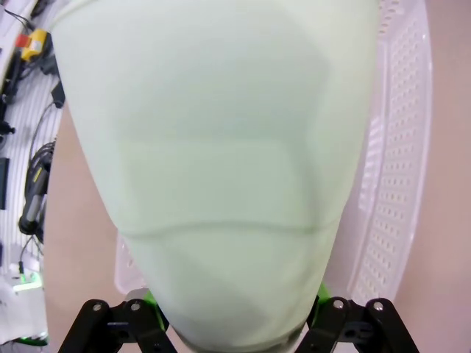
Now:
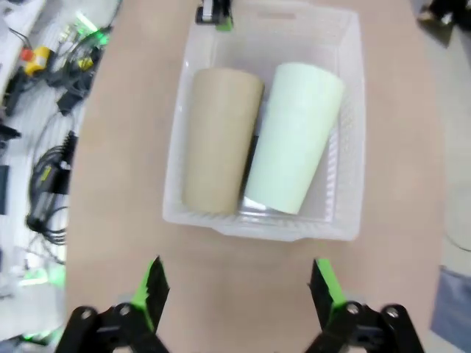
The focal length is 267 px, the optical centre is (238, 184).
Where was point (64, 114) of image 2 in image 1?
[58, 106]
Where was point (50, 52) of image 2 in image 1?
[46, 35]
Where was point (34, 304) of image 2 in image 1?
[27, 310]
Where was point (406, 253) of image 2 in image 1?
[433, 338]
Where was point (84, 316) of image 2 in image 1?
on the gripper
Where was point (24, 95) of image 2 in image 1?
[23, 82]
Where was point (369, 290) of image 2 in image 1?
out of view
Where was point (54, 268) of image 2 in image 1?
hidden
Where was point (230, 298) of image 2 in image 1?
out of view
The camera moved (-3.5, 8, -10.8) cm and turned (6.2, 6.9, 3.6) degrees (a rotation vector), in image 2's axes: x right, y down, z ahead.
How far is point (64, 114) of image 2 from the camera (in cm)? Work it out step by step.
Match in image 1: (58, 106)
Lens distortion: too large to triangulate
Depth by eye ≈ 57.9 cm
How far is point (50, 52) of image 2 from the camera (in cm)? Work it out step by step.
Match in image 1: (46, 35)
Lens distortion: too large to triangulate
Depth by eye ≈ 58.9 cm
